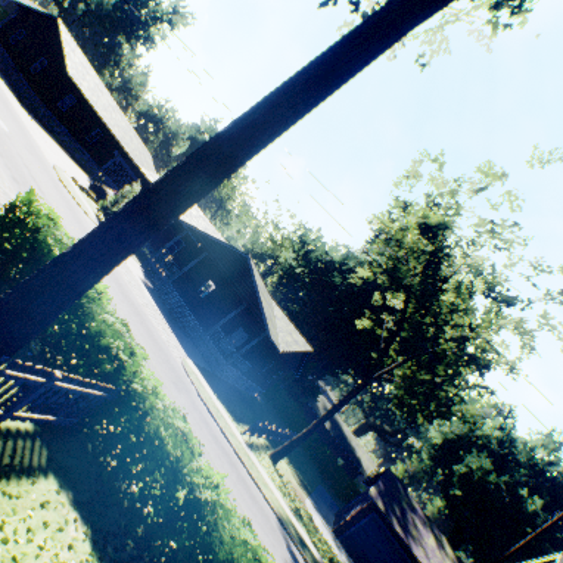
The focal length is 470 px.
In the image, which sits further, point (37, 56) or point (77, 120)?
point (77, 120)

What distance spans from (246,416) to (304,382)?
30.6 metres

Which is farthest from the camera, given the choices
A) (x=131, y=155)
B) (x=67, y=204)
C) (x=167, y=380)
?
(x=131, y=155)

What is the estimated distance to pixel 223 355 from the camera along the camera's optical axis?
33427 mm

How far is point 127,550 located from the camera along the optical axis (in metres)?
7.81

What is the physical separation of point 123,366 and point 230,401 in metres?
20.9

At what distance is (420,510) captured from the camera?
35462 mm

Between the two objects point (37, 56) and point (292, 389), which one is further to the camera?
point (292, 389)

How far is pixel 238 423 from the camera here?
85.9 ft

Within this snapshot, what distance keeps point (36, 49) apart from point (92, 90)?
18.7ft

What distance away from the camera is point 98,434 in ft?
27.8

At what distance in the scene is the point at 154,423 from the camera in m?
8.50

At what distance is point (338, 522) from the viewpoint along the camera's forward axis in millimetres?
32705

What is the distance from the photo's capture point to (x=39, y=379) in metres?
6.51

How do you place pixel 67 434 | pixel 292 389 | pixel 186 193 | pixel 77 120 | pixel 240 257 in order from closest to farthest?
pixel 186 193, pixel 67 434, pixel 240 257, pixel 77 120, pixel 292 389

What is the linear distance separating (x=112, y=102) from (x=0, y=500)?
167ft

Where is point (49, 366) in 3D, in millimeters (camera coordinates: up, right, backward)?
(-1809, -4963, -9411)

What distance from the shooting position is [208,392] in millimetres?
24082

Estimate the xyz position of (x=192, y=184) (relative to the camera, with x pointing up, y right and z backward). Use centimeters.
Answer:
(127, -120, -612)

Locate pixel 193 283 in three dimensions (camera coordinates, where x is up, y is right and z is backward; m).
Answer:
(-0.20, -7.47, -38.61)

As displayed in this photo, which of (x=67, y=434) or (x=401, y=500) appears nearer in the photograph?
(x=67, y=434)

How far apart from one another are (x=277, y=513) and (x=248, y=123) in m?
18.2

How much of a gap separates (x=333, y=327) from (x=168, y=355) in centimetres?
3597
